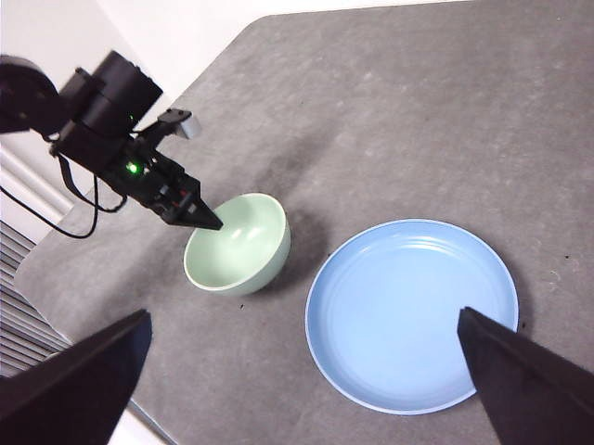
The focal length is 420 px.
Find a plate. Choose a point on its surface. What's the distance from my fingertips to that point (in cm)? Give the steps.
Where the fingertips would meet: pixel (307, 321), depth ≈ 12.3 cm
Plate: pixel (413, 315), depth ≈ 40.9 cm
Ahead = object depth - fingertip depth = 40.9 - 12.3 = 28.6 cm
Right of the fingertips ≈ 10.5 cm
Down from the fingertips ≈ 6.3 cm
Total distance = √(ahead² + right² + down²) = √(28.6² + 10.5² + 6.3²) = 31.1 cm
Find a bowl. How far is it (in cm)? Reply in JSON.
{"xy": [238, 243], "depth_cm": 53.4}
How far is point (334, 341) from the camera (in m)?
0.42
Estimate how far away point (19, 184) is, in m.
1.25
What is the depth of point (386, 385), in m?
0.38
